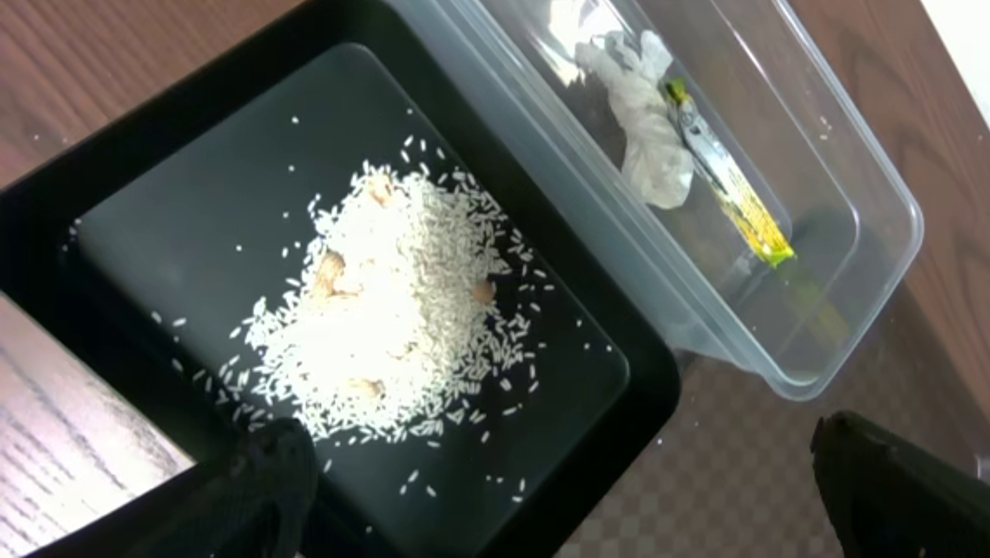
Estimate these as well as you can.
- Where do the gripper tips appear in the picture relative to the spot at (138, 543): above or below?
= above
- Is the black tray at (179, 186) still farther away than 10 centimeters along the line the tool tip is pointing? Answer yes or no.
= yes
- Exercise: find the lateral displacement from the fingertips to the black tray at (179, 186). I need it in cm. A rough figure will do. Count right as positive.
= -17
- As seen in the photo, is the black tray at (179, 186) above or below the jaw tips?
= above
